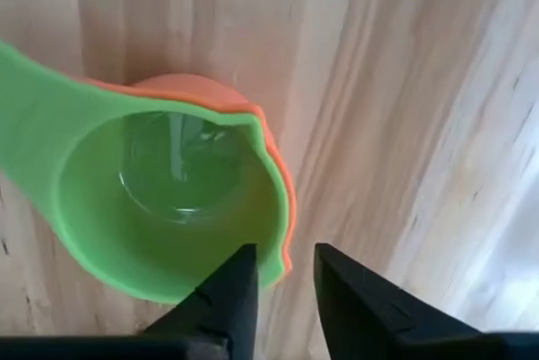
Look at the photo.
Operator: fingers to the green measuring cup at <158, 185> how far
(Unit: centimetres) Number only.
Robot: 8
